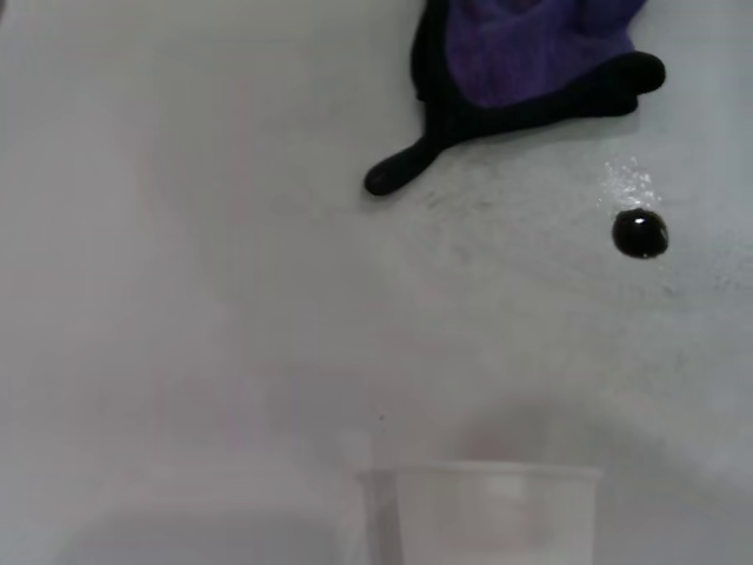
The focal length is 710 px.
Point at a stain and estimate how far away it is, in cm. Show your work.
Pixel: (641, 233)
Opposite edges: (612, 233), (667, 233)
Span in pixels = 667 − 612 = 55 px
Real span ≈ 2.4 cm
Distance = focal length × real span ÷ span in pixels = 710 × 2.4 ÷ 55 = 31.0 cm
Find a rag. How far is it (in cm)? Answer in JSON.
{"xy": [524, 60], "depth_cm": 35.7}
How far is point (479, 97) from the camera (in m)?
0.353
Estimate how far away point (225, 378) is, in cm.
32.5
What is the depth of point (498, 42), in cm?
35.9
